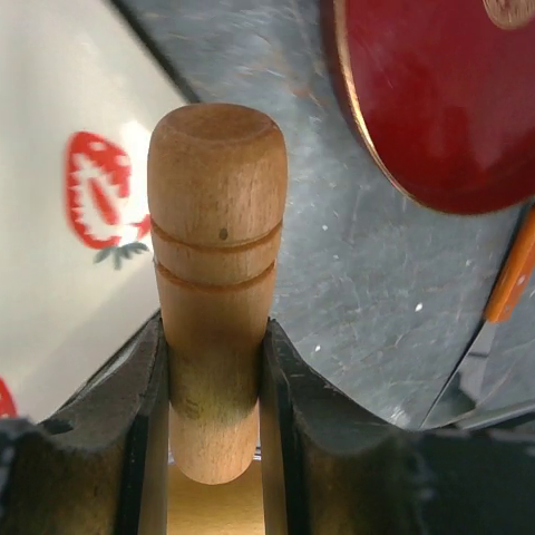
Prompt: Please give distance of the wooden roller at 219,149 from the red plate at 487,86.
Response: About 29.7 cm apart.

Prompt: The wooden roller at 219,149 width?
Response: Approximately 2.6 cm.

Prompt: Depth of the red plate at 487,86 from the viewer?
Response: Depth: 30.9 cm.

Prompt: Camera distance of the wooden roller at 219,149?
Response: 8.6 cm, roughly.

